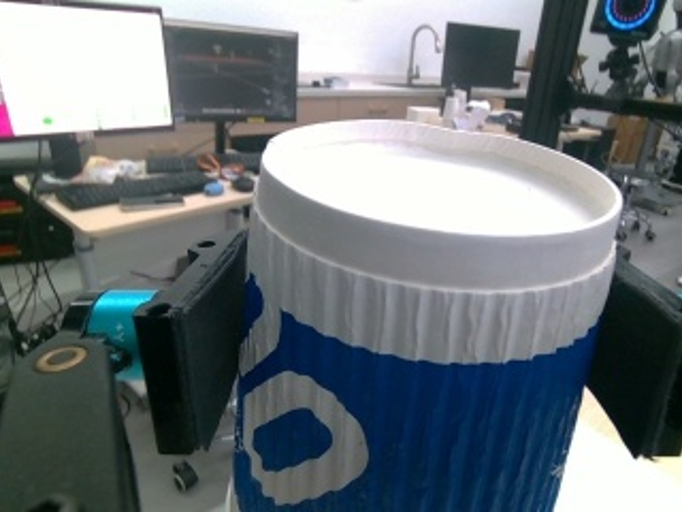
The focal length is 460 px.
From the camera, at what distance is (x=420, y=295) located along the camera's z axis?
0.061 meters

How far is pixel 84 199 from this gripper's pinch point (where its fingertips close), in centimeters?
138.3

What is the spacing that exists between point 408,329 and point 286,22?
3209 mm

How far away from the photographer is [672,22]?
357.4 cm

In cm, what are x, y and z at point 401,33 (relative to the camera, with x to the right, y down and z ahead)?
(44.5, -162.2, 334.0)

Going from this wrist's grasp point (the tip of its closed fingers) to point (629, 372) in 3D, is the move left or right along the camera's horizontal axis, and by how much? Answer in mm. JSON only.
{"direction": "right", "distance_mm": 36}

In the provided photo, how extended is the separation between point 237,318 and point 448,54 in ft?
9.855

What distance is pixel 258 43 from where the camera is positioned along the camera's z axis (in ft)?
5.448

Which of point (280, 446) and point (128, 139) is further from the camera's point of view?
point (128, 139)

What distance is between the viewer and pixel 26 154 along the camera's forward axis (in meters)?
2.394

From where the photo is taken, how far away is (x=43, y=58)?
1265 mm

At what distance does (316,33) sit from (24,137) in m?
2.173

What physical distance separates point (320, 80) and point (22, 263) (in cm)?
189.2

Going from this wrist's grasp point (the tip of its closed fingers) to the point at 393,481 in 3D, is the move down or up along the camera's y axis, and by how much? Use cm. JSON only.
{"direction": "down", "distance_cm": 2.7}

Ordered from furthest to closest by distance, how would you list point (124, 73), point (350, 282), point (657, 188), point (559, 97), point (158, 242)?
point (657, 188), point (158, 242), point (124, 73), point (559, 97), point (350, 282)

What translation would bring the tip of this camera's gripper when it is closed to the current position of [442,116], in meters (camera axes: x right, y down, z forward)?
(0.485, -0.694, 2.141)

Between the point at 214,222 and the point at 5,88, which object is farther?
the point at 214,222

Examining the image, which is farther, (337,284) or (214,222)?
(214,222)

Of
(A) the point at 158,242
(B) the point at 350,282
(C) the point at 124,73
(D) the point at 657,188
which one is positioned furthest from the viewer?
(D) the point at 657,188

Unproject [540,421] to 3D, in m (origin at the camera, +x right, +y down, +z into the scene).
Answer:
(0.031, 0.026, 0.071)

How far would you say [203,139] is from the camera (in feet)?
6.626

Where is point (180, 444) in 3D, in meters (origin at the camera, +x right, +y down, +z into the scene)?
(-0.027, 0.031, 0.078)

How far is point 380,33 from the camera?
325.4cm

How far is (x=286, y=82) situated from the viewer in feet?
5.736

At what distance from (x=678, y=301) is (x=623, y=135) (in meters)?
5.533

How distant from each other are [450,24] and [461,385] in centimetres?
304.3

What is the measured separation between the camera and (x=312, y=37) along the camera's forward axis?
9.898 ft
